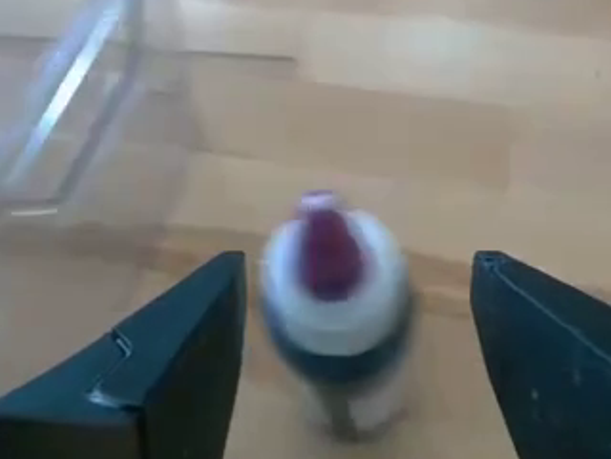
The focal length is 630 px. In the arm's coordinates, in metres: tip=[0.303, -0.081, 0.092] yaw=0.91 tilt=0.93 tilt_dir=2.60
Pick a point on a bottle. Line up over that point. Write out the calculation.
Bottle: pixel (337, 285)
Where the gripper would land: (382, 321)
Offset right in the picture: about -0.007 m
Offset up in the picture: about 0.004 m
Picture right, in the arm's axes = (cos(yaw), sin(yaw)) = (cos(0.91), sin(0.91)) = (0.614, 0.790)
Picture up, in the arm's axes = (-sin(yaw), cos(yaw)) = (-0.790, 0.614)
Move = offset right * picture right + offset up * picture up = -0.007 * (0.614, 0.790) + 0.004 * (-0.790, 0.614) = (-0.007, -0.003) m
Target = tip + move = (0.303, -0.081) + (-0.007, -0.003) = (0.296, -0.084) m
Length of the move = sqrt((-0.007)^2 + (-0.003)^2) = 0.008 m
Lined up before moving (within 0.02 m)? 0.008 < 0.02, so yes
